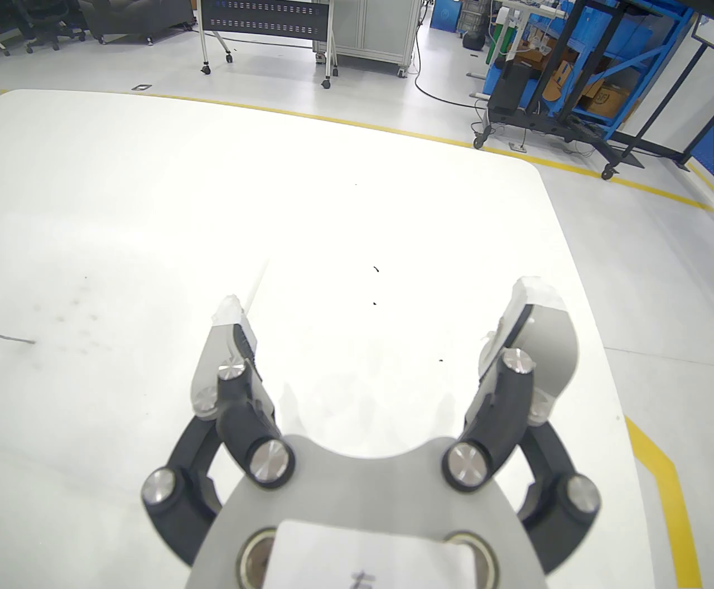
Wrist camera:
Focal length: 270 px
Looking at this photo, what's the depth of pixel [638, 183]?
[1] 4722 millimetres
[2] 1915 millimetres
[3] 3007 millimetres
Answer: 2
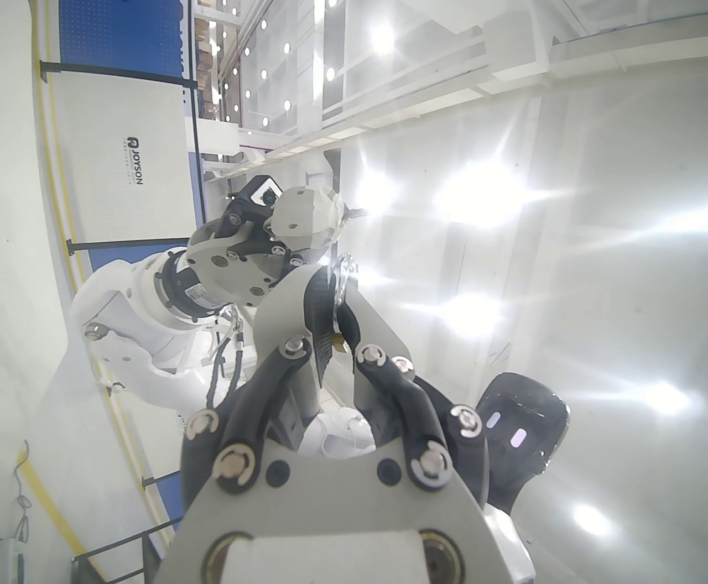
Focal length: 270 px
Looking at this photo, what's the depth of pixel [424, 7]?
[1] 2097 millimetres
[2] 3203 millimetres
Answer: 2
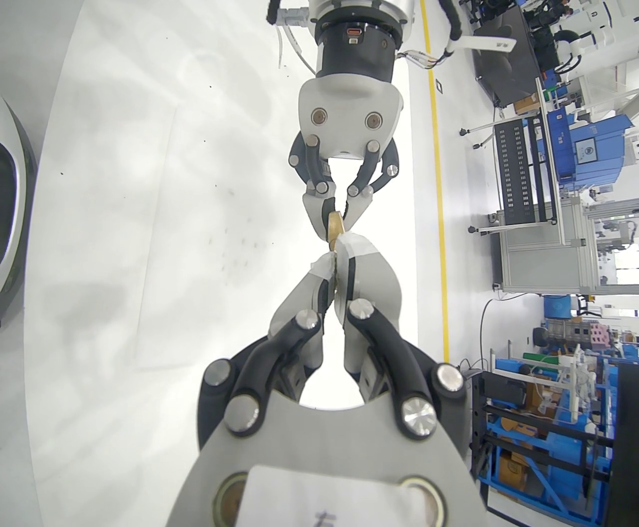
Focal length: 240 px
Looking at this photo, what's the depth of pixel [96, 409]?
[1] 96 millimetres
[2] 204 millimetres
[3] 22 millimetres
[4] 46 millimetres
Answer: 2
